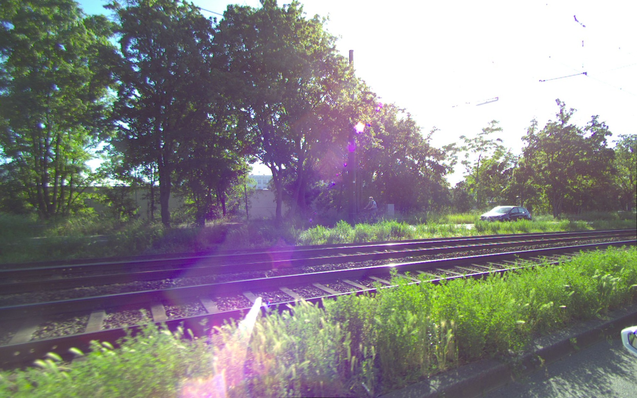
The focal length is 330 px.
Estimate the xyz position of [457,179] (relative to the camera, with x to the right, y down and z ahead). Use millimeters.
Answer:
(15794, -2414, 37834)

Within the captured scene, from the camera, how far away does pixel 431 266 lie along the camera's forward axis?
766 centimetres

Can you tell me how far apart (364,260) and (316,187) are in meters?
20.2

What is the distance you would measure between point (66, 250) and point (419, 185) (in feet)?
97.2

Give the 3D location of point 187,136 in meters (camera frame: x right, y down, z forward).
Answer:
(-5.89, -2.77, 14.46)

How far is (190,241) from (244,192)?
1897 cm

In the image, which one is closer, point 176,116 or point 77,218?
point 77,218

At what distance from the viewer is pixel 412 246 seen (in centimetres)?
968

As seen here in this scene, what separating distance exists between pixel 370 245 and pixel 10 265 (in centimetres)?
881

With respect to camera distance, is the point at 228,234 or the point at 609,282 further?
the point at 228,234

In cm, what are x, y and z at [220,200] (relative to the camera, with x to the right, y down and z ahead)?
(-832, -8, 2698)

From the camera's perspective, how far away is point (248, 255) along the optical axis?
866 cm

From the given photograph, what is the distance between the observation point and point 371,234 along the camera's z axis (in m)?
12.1

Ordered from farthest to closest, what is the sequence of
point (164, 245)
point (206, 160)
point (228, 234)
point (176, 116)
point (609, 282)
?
point (176, 116), point (206, 160), point (228, 234), point (164, 245), point (609, 282)

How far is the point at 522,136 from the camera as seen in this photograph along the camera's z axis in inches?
1186

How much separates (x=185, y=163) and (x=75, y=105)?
17.1 feet

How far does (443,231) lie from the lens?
556 inches

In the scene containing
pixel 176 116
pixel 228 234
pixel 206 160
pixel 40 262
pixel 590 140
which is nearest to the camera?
pixel 40 262

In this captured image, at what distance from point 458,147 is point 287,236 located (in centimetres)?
4645

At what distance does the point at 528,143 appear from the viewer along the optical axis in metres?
29.5

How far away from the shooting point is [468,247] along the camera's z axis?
32.5 feet

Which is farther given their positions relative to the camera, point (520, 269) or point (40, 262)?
point (40, 262)

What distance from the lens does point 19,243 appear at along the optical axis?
299 inches
